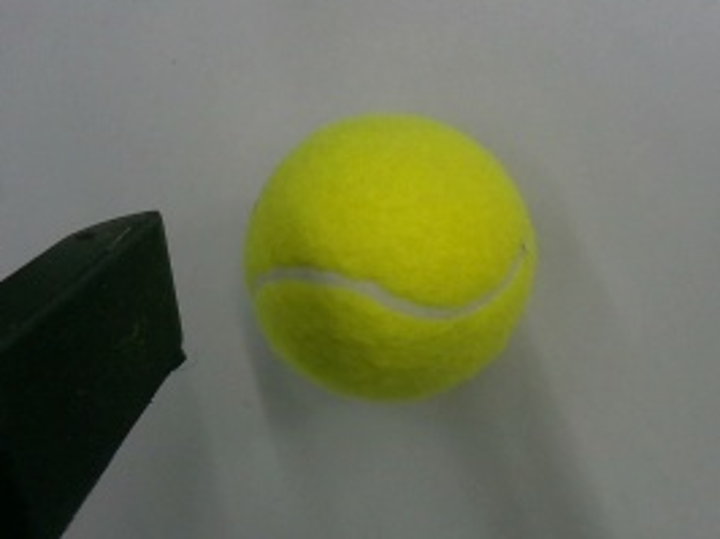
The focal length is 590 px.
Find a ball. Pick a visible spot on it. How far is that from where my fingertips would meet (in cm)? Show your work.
Where the fingertips would meet: pixel (470, 275), depth ≈ 11.2 cm
Ball: pixel (388, 258), depth ≈ 10.8 cm
Forward = object depth - fingertip depth = 10.8 - 11.2 = -0.4 cm
Right of the fingertips ≈ -1.5 cm
Down from the fingertips ≈ -0.3 cm
Straight-line distance = √(forward² + right² + down²) = √((-0.4)² + (-1.5)² + (-0.3)²) = 1.6 cm
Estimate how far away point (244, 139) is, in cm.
18.5
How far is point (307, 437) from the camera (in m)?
0.159
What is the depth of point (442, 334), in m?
0.114
